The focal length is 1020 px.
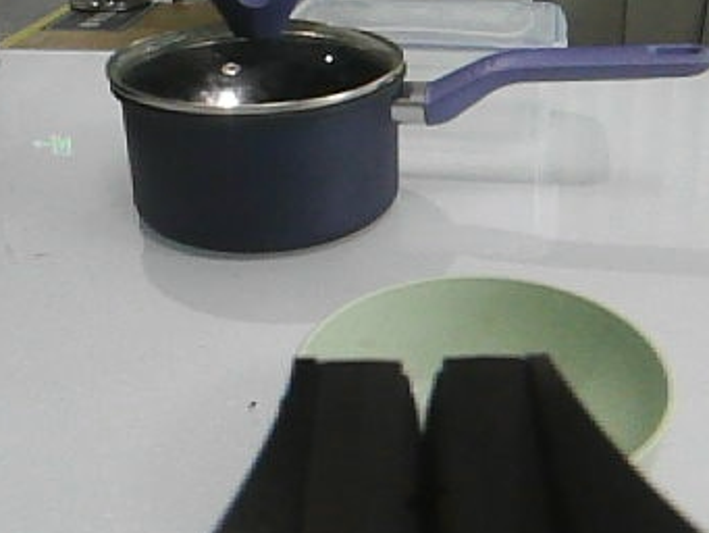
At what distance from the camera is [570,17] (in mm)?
1557

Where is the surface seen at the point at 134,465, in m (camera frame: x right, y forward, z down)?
(-0.087, 0.425, 0.078)

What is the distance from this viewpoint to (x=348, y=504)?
0.298ft

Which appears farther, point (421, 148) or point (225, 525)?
point (421, 148)

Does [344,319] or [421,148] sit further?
[421,148]

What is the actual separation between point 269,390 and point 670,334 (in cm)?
19.4

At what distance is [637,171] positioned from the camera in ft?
2.197

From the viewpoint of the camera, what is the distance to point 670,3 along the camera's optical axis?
1.549 meters

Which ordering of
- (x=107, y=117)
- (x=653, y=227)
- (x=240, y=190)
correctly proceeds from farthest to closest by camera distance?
(x=107, y=117), (x=653, y=227), (x=240, y=190)

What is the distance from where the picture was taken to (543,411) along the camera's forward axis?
104 millimetres

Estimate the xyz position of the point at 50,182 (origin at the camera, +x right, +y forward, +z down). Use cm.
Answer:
(-19.8, 67.9, -5.6)

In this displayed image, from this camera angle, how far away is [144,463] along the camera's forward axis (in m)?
0.424

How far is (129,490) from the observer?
16.17 inches

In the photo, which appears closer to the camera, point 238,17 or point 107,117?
point 238,17

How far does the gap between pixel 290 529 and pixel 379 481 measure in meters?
0.010

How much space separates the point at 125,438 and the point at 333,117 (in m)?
0.200

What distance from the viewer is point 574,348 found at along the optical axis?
417 mm

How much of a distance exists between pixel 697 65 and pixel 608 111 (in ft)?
0.702

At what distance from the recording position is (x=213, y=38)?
25.25 inches

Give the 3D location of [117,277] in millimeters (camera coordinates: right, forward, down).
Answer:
(-127, 561, 5)

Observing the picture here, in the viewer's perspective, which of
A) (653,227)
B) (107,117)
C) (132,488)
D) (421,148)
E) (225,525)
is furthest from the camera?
(107,117)

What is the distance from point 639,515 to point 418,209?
54.5cm
